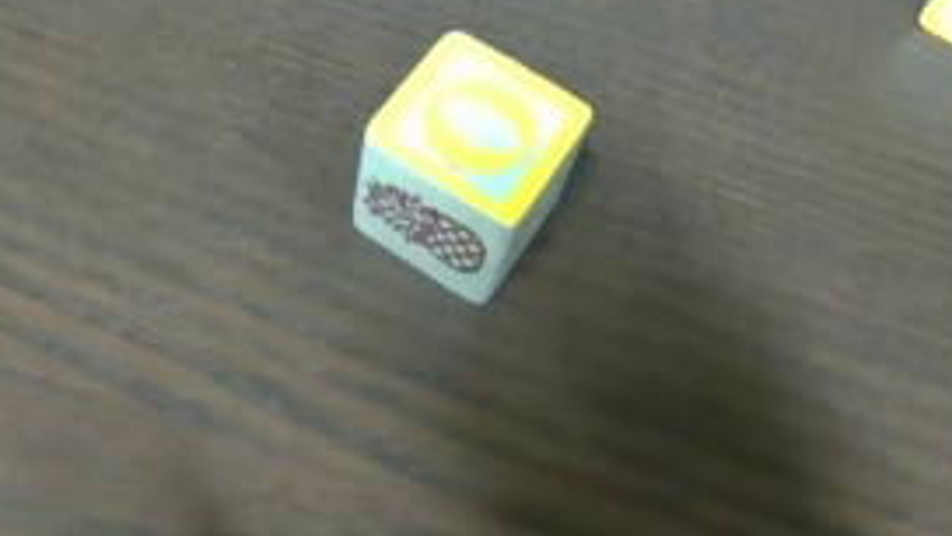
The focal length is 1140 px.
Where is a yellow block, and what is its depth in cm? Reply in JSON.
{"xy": [477, 124], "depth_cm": 19.2}
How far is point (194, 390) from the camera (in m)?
0.195
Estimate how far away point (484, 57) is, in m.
0.199
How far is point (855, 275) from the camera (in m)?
0.221
